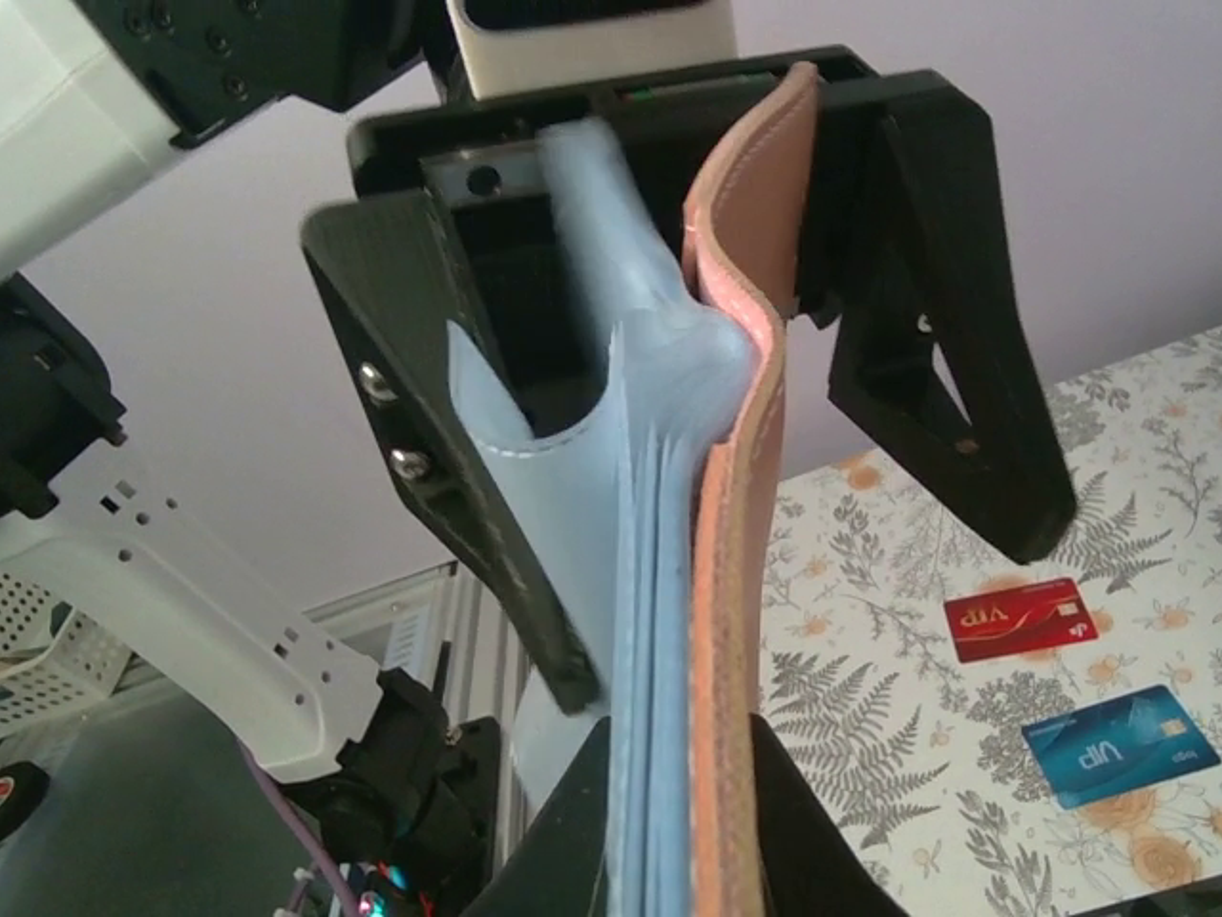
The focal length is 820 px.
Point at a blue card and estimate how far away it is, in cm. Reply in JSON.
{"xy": [1125, 744], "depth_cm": 45.0}
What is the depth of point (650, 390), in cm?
8.6
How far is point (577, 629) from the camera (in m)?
0.10
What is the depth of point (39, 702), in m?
0.80
